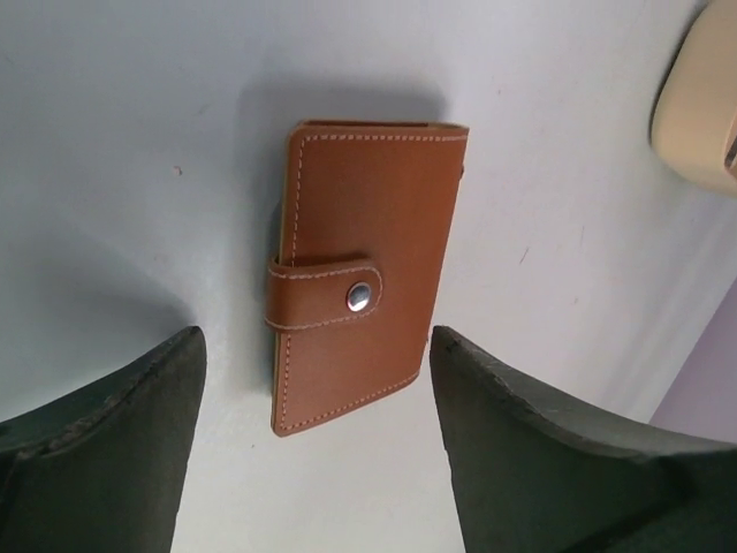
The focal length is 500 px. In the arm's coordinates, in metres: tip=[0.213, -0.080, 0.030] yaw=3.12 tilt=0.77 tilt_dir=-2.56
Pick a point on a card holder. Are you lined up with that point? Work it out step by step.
Card holder: pixel (366, 272)
Going straight down, the gripper lands at: (303, 328)
Error right in the image ~ 0.025 m
Error up in the image ~ 0.013 m
Image right, in the arm's axes = (cos(yaw), sin(yaw)) = (cos(3.12), sin(3.12)) = (-1.000, 0.022)
Image up, in the arm's axes = (-sin(yaw), cos(yaw)) = (-0.022, -1.000)
Move = error right * image right + error up * image up = 0.025 * (-1.000, 0.022) + 0.013 * (-0.022, -1.000) = (-0.025, -0.012) m
Target = tip + move = (0.213, -0.080) + (-0.025, -0.012) = (0.188, -0.092) m
Length of the move = sqrt((-0.025)**2 + (-0.012)**2) = 0.028 m
Lined up (within 0.02 m)? 0.028 >= 0.02, so no
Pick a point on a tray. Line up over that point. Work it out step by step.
Tray: pixel (706, 127)
Going straight down, the gripper lands at: (303, 328)
Error right in the image ~ 0.274 m
Error up in the image ~ 0.032 m
Image right, in the arm's axes = (cos(yaw), sin(yaw)) = (cos(3.12), sin(3.12)) = (-1.000, 0.022)
Image up, in the arm's axes = (-sin(yaw), cos(yaw)) = (-0.022, -1.000)
Move = error right * image right + error up * image up = 0.274 * (-1.000, 0.022) + 0.032 * (-0.022, -1.000) = (-0.275, -0.026) m
Target = tip + move = (0.213, -0.080) + (-0.275, -0.026) = (-0.062, -0.106) m
Length of the move = sqrt((-0.275)**2 + (-0.026)**2) = 0.276 m
Lined up to begin with (within 0.02 m)? 0.276 >= 0.02, so no
